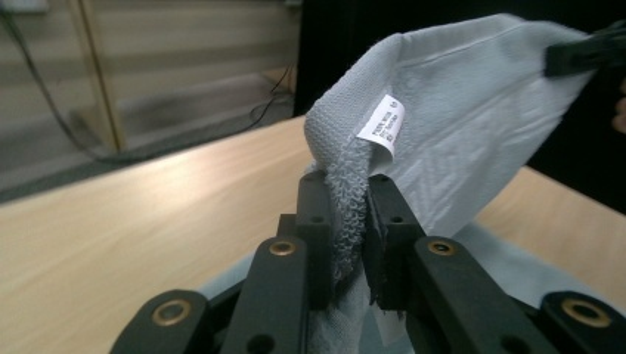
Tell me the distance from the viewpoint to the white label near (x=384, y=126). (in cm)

That's 13.0 centimeters.

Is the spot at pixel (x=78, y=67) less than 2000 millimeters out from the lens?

yes

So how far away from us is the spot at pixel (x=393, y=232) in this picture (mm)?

It's 77 millimeters away.

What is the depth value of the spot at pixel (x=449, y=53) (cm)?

I'd say 20.2 centimeters.

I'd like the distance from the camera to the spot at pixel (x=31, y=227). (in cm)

About 29.5 centimeters.

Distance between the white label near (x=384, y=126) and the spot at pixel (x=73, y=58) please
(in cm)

~134.1 centimeters

